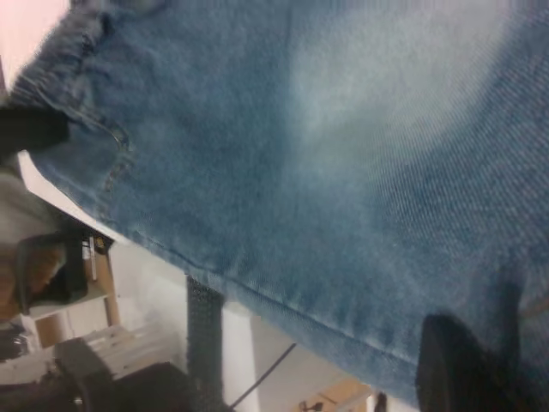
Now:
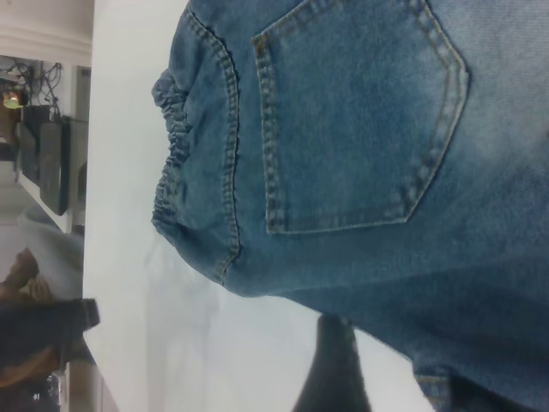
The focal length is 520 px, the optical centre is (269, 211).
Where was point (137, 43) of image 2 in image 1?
out of view
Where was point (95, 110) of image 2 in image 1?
out of view
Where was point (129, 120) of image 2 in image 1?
out of view
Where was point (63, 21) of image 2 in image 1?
out of view
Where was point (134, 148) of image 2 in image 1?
out of view
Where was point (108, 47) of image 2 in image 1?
out of view
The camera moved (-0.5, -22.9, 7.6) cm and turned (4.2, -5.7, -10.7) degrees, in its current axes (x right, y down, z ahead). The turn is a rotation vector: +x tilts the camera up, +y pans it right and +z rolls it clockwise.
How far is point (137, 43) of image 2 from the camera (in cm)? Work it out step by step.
In image 1: out of view, so can't triangulate
Depth by eye: about 57.1 cm
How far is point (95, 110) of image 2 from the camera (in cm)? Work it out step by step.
In image 1: out of view, so can't triangulate
Depth by eye: about 74.0 cm
